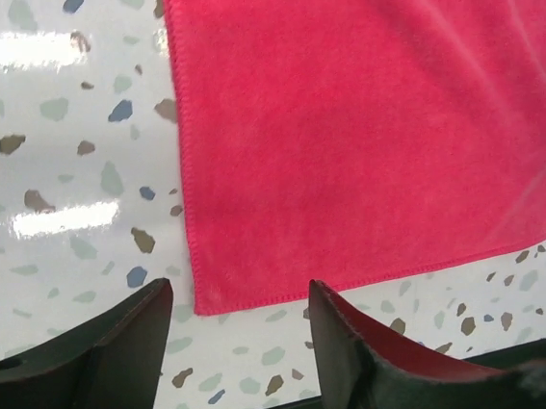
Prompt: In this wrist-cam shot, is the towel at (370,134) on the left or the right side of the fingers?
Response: Right.

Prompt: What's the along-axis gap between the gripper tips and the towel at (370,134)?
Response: 125 millimetres.

